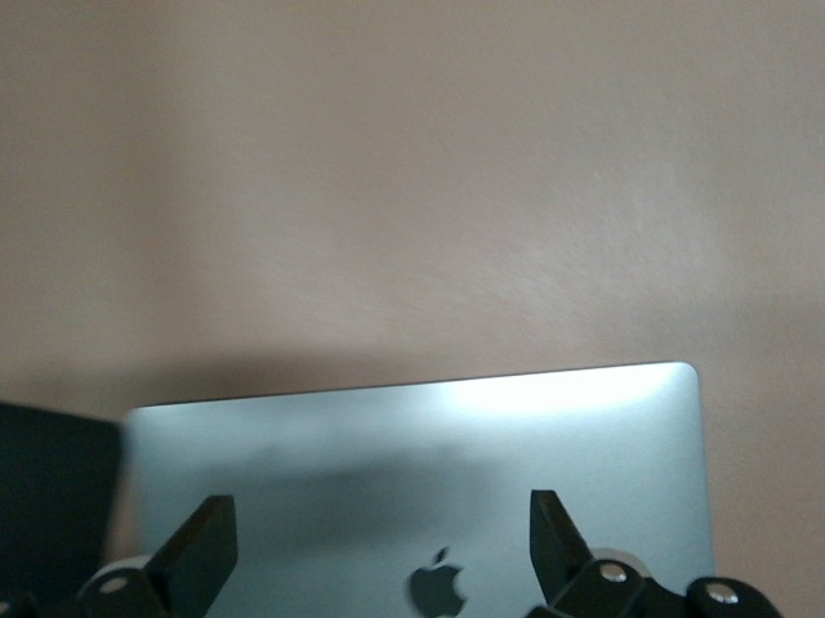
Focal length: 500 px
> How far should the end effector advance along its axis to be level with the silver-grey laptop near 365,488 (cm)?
To be level with the silver-grey laptop near 365,488, the gripper must still advance 10 cm.
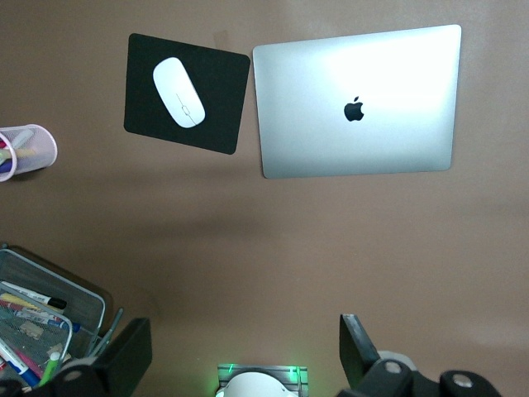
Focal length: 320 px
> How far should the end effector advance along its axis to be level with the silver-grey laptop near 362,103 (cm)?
To be level with the silver-grey laptop near 362,103, the gripper must still advance 35 cm.
